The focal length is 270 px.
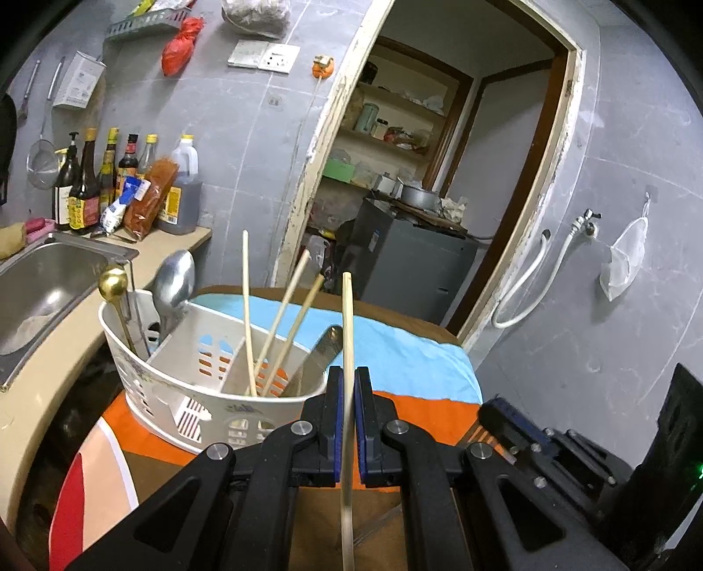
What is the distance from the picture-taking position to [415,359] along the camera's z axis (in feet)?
1.470

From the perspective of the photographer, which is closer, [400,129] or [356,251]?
[356,251]

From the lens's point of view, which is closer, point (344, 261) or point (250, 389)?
point (250, 389)

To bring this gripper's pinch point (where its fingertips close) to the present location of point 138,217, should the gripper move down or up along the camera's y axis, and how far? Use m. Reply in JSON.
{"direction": "up", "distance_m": 0.242}

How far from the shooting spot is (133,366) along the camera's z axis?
14.2cm

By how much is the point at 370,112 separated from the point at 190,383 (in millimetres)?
2002

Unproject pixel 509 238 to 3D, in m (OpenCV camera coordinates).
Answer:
(0.572, -0.239, 0.815)

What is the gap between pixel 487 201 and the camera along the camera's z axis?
3.959 feet

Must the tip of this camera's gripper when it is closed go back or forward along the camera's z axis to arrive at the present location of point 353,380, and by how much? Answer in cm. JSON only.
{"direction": "back", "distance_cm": 1.8}

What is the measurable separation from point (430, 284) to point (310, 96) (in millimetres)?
981

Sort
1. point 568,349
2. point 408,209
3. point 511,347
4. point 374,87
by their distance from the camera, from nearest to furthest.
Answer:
point 568,349, point 511,347, point 408,209, point 374,87

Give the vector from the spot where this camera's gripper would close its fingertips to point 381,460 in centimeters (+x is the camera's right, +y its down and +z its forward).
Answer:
(1.0, 1.0, -6.1)

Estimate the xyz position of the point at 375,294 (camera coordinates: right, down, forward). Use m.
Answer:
(0.127, -0.051, 1.242)

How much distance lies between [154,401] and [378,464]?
0.184 m

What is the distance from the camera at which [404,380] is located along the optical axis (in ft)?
1.311

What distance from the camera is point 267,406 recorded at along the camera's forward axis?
0.158 meters

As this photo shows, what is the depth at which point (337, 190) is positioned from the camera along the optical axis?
6.129ft

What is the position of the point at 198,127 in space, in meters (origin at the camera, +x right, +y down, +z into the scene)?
(-0.390, -0.468, 0.514)

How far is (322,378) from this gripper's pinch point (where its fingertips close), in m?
0.057

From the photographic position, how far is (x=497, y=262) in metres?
0.864

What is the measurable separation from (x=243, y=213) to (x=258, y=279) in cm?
20.1

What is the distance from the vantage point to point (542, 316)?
752 mm

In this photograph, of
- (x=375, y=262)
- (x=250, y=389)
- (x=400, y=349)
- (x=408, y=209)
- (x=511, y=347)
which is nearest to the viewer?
(x=250, y=389)

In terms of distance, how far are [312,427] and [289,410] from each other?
94 millimetres

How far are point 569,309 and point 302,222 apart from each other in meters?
0.863

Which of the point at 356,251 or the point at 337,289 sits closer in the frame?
the point at 356,251

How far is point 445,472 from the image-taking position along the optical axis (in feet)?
0.189
